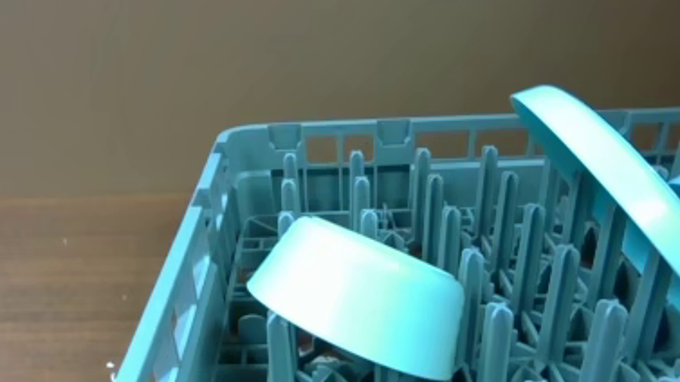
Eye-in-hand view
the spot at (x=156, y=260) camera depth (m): 0.499
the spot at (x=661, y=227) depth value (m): 0.259
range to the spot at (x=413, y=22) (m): 0.564
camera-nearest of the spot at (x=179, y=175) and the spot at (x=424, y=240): spot at (x=424, y=240)
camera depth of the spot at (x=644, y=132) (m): 0.542
